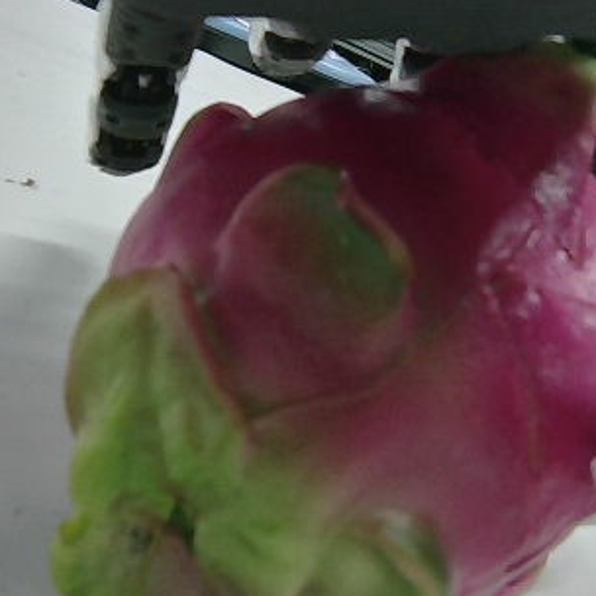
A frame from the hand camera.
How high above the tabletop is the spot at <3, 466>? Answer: It's 0.000 metres up.
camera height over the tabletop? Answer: It's 0.114 metres up.
